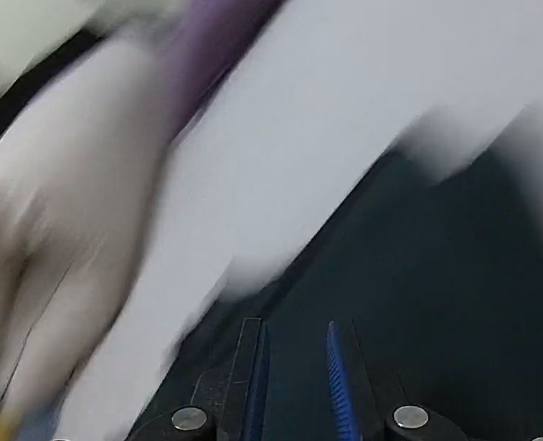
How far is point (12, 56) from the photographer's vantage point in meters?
2.063

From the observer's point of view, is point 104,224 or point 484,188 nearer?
point 484,188

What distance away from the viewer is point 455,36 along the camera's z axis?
0.655ft

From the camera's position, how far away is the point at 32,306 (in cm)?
69.4

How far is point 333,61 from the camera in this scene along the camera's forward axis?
1.055ft

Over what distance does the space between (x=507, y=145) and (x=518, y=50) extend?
4.8 centimetres

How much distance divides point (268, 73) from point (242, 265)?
242 mm

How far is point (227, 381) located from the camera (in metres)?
0.095

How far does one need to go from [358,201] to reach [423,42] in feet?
0.324

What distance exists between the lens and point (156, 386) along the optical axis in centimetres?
37.1

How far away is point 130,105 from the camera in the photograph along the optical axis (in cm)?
79.9

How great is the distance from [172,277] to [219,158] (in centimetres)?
13.6

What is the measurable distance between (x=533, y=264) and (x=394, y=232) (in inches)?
2.82

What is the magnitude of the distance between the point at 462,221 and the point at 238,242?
0.203 m

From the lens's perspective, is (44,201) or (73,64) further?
(73,64)

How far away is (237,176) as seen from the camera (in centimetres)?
39.8

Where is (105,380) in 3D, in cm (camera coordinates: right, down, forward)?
(-22.3, 21.0, 53.7)

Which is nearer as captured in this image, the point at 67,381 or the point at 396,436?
the point at 396,436

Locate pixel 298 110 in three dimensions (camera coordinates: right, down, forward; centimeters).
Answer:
(2.0, -8.6, 34.2)

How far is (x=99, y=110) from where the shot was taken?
72.8 cm

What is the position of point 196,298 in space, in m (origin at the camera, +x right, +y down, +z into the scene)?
(-0.063, 0.065, 0.364)

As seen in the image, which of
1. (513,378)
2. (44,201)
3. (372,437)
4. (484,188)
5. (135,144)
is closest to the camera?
(372,437)

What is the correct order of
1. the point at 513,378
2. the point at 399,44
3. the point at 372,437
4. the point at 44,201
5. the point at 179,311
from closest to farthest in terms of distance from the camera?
1. the point at 372,437
2. the point at 513,378
3. the point at 399,44
4. the point at 179,311
5. the point at 44,201
